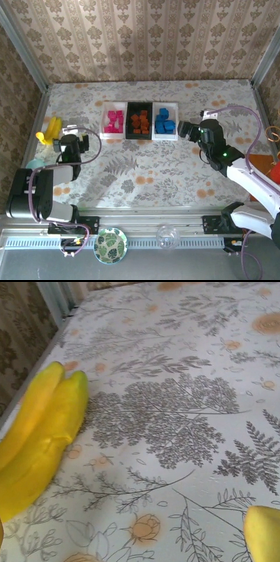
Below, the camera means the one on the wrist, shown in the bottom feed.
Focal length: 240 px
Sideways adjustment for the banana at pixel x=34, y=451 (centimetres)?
left: 6.9 cm
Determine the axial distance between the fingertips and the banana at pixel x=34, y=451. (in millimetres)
about 99 mm
